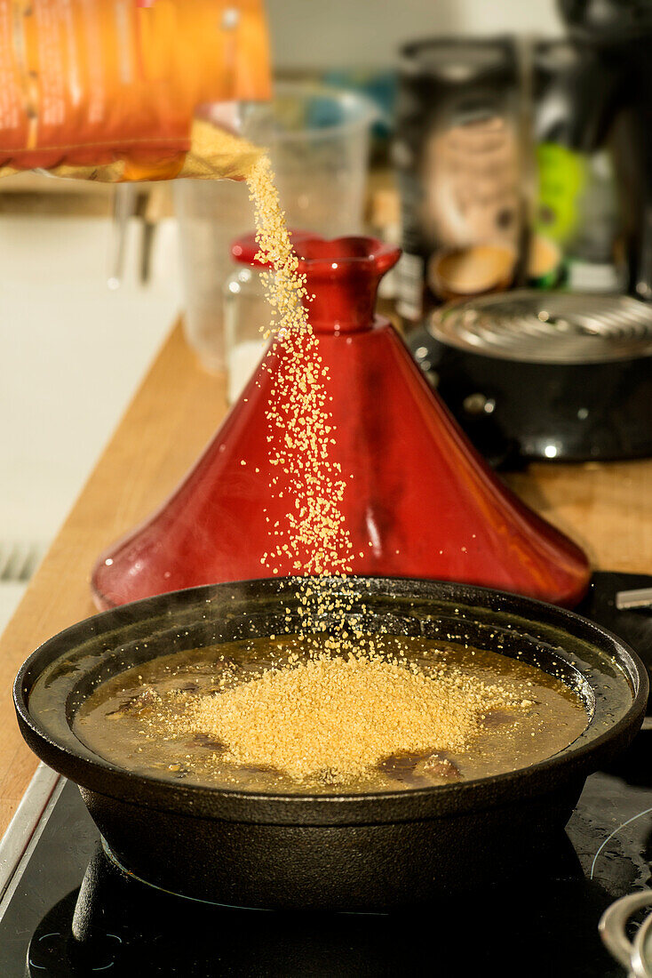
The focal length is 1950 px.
| the black saucepan z-depth (mm) | 831 |
| the conical red lid located at column 378, row 457 width (mm) | 265 |
| est. distance the conical red lid located at column 378, row 457 to the black saucepan located at column 351, row 822 (mm) | 328 |
| the black saucepan maximum length (mm) | 264 |
